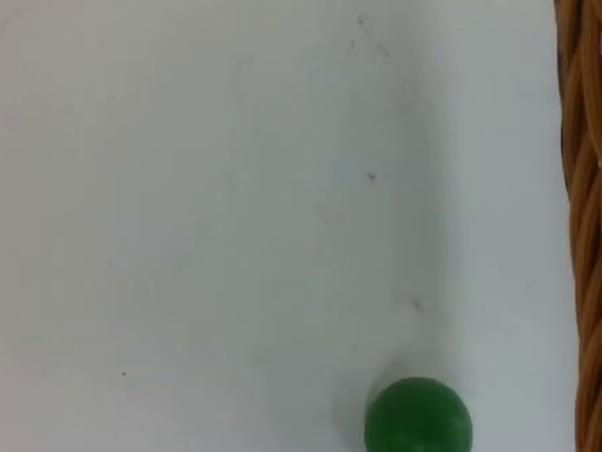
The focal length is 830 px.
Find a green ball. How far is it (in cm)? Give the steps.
Position in the image: (418, 430)
Edge pixels: (364, 433), (473, 433)
Apparent span = 473 − 364 = 109 px
True span ≈ 4.3 cm
Distance = focal length × true span ÷ apparent span = 830 × 4.3 ÷ 109 = 32.7 cm
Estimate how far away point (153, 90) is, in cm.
32.6
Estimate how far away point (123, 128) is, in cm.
31.9
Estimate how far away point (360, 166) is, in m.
0.361
